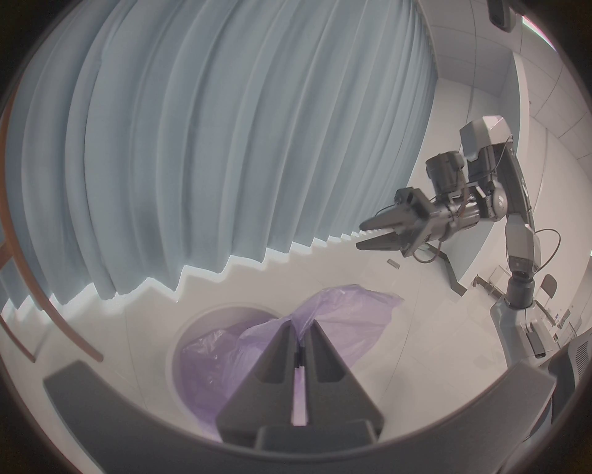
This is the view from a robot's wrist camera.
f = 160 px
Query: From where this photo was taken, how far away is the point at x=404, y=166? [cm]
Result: About 165 cm
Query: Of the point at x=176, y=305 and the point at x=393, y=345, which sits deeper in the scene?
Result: The point at x=393, y=345
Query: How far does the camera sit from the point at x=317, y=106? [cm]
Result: About 55 cm
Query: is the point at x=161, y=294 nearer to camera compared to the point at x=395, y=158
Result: Yep
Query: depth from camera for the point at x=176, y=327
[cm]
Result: About 38 cm
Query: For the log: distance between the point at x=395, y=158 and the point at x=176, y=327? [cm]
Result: About 196 cm
